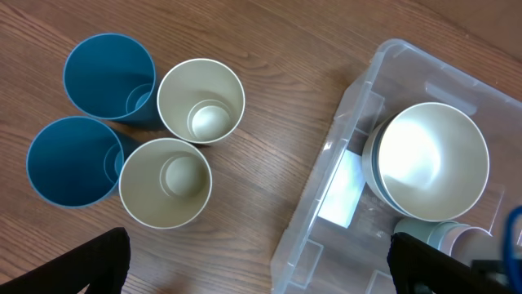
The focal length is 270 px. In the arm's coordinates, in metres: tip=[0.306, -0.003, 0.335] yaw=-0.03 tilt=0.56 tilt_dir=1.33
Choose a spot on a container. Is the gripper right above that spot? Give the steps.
Container: at (329, 260)
Where the gripper would land: (232, 186)
Offset right in the picture ≈ 0.163 m
Offset up in the picture ≈ -0.121 m
Picture right, in the arm's axes = (cos(yaw), sin(yaw)) = (cos(-0.03), sin(-0.03)) = (1.000, -0.030)
Picture up, in the arm's axes = (-sin(yaw), cos(yaw)) = (0.030, 1.000)
Move = offset right * picture right + offset up * picture up = 0.163 * (1.000, -0.030) + (-0.121) * (0.030, 1.000) = (0.159, -0.126) m
Target = tip + move = (0.306, -0.003) + (0.159, -0.126) = (0.465, -0.129) m
Length of the move = sqrt(0.159^2 + (-0.126)^2) = 0.203 m
Lined up (within 0.02 m)? 0.203 >= 0.02, so no
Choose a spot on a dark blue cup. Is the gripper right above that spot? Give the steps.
Dark blue cup: at (109, 69)
Where the gripper would land: (232, 186)
Offset right in the picture ≈ -0.158 m
Offset up in the picture ≈ 0.147 m
Picture right, in the arm's axes = (cos(yaw), sin(yaw)) = (cos(-0.03), sin(-0.03)) = (1.000, -0.030)
Picture up, in the arm's axes = (-sin(yaw), cos(yaw)) = (0.030, 1.000)
Move = offset right * picture right + offset up * picture up = -0.158 * (1.000, -0.030) + 0.147 * (0.030, 1.000) = (-0.154, 0.152) m
Target = tip + move = (0.306, -0.003) + (-0.154, 0.152) = (0.152, 0.149) m
Length of the move = sqrt((-0.154)^2 + 0.152^2) = 0.216 m
Lined up (within 0.02 m)? 0.216 >= 0.02, so no
